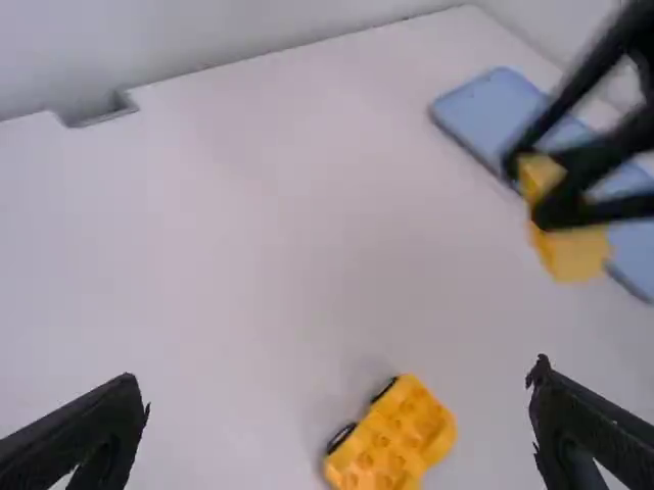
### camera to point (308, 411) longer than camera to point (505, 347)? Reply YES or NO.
NO

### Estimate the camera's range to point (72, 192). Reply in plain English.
Judging by eye, point (72, 192) is 31.3 cm from the camera.

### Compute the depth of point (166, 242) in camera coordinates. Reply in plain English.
Point (166, 242) sits 31.6 cm from the camera.

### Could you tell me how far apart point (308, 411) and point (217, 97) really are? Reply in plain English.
From point (308, 411) to point (217, 97) it is 33.3 cm.

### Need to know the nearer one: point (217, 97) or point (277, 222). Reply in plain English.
Measured from the camera, the closer of point (217, 97) and point (277, 222) is point (277, 222).

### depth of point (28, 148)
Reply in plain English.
Point (28, 148) appears at a camera distance of 32.2 cm.

